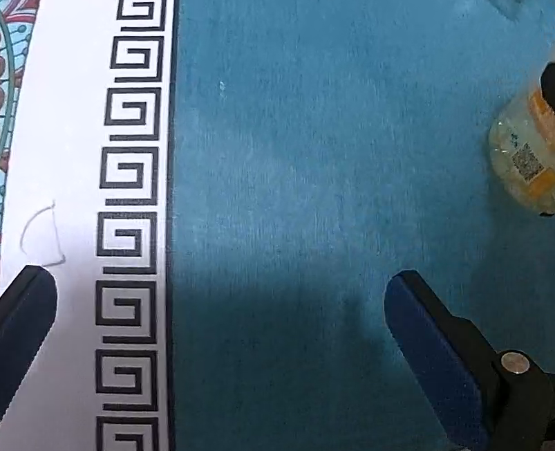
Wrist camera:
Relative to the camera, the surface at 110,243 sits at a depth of 144 millimetres.
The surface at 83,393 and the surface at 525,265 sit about 197 millimetres from each other.
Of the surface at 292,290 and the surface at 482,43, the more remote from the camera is the surface at 482,43.
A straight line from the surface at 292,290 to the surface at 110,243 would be 68 millimetres long.
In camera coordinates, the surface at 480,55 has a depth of 200 millimetres.
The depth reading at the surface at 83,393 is 132 millimetres.
